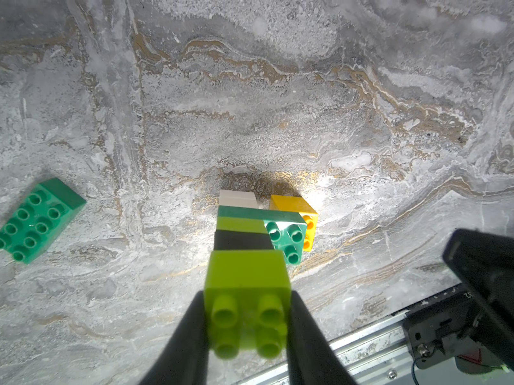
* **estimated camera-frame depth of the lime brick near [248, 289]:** 7.4cm
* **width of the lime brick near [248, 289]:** 3.0cm
